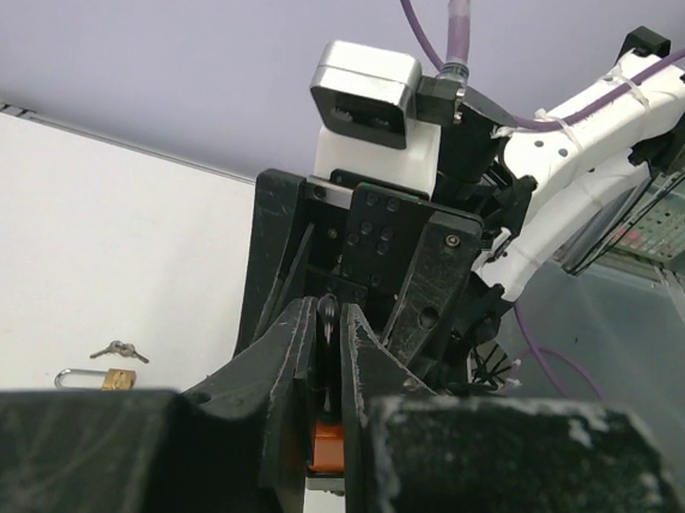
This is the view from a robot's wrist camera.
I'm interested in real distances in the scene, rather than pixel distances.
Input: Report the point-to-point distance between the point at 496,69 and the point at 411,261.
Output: About 52.9 cm apart.
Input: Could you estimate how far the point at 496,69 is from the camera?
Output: Somewhere near 64.6 cm.
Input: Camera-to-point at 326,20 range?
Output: It's about 64.2 cm away.
